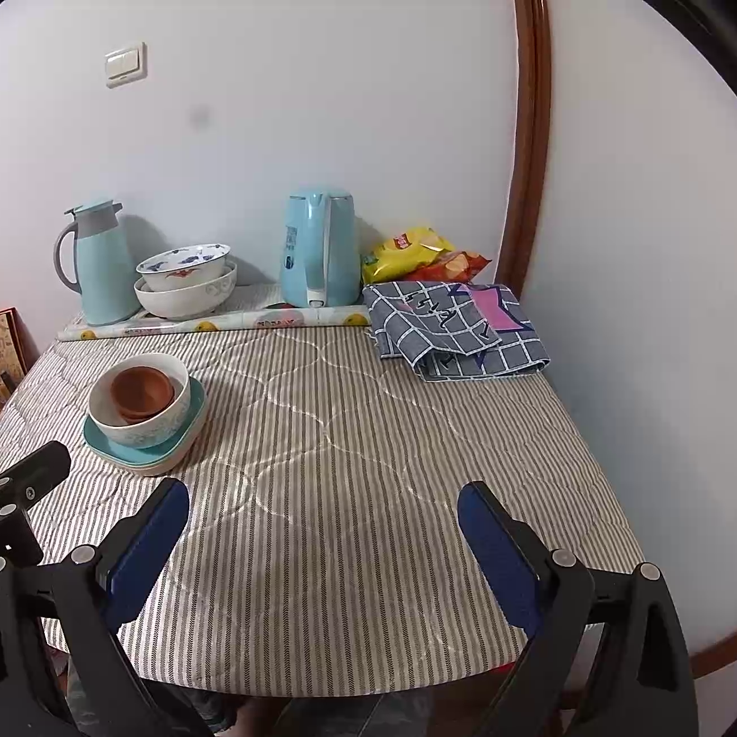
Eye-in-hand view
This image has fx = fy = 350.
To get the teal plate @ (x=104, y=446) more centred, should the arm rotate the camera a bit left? yes
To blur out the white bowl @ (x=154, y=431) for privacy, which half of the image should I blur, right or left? left
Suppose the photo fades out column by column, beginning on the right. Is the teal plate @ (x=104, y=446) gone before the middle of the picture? no
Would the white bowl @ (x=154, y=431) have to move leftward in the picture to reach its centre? no
